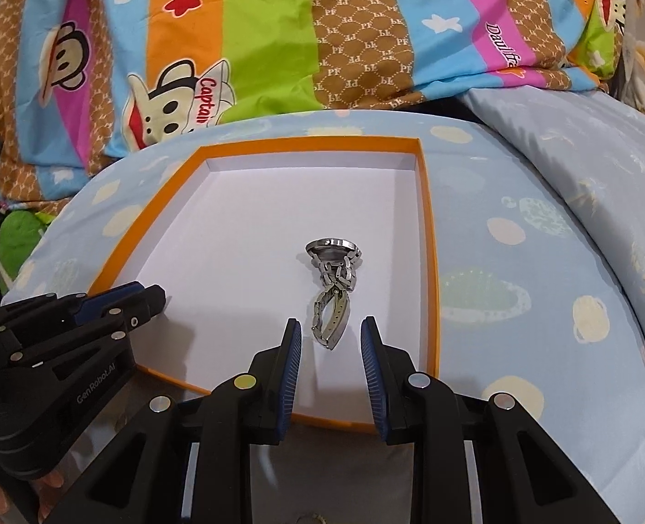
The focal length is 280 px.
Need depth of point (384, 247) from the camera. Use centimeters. roughly 17.8 centimeters
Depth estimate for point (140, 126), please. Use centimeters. roughly 36.3 centimeters
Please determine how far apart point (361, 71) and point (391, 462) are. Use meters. roughly 0.415 meters
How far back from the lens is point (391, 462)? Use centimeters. roughly 9.6 centimeters
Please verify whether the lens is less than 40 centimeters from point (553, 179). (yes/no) yes
